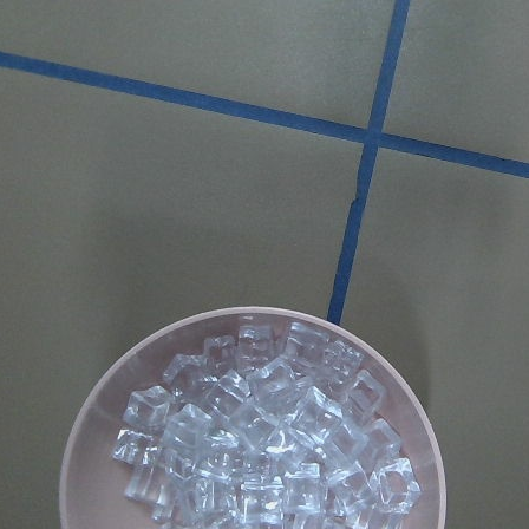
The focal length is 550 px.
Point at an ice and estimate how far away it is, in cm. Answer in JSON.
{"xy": [148, 407], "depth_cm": 32.7}
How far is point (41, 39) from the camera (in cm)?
37.8
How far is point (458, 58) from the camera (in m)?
0.377
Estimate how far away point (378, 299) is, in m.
0.379
